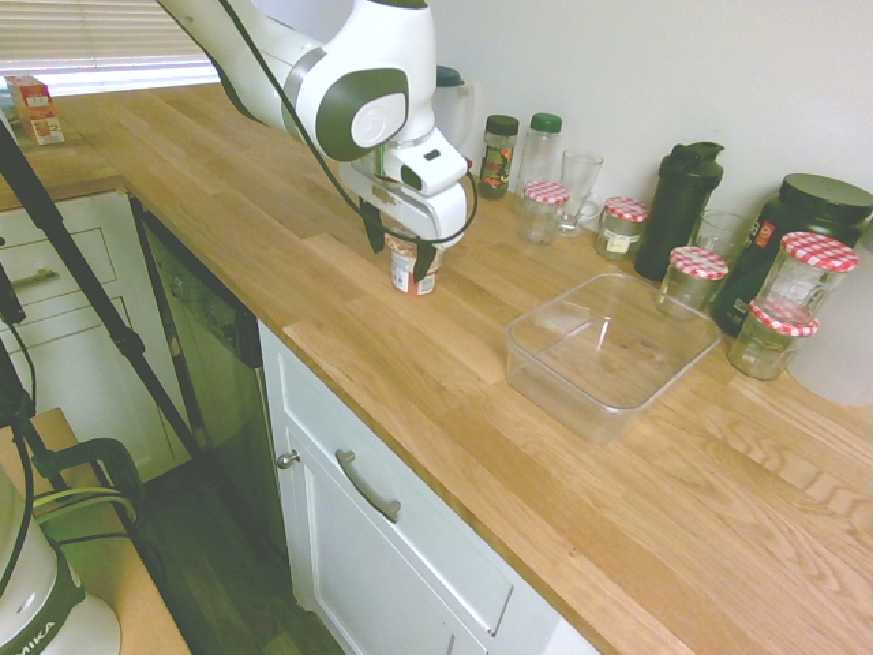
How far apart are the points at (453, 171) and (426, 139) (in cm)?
4.6
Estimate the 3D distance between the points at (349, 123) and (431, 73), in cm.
12.3
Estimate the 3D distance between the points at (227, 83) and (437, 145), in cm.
22.2
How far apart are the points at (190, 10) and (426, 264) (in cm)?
38.1
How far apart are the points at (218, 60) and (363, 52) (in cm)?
13.8
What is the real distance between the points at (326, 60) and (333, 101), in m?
0.041
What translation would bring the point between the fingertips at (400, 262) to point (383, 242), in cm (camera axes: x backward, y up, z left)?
-1.2, 3.1, 2.5
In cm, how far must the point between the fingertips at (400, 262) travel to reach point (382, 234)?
4.8
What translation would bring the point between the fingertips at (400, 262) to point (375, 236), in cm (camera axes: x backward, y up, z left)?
0.9, 3.6, 3.4
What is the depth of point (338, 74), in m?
0.465
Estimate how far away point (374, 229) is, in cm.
74.9
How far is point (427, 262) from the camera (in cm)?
72.0
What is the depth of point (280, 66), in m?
0.487
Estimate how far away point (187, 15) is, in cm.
44.0
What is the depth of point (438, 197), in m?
0.596
